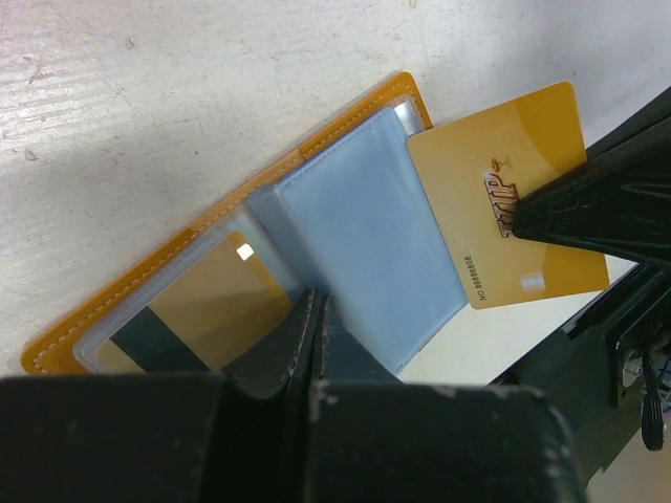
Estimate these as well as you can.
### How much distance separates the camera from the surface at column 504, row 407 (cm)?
I'd estimate 3.2cm.

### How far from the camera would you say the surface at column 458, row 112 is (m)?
The camera is 0.181m from the surface at column 458, row 112.

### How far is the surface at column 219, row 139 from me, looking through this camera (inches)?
It's 5.1in away.

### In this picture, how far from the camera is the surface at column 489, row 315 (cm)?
It's about 21.8cm away.

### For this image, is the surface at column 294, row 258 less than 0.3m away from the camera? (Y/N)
Y

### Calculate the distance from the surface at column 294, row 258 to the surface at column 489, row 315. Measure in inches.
About 5.0in apart.

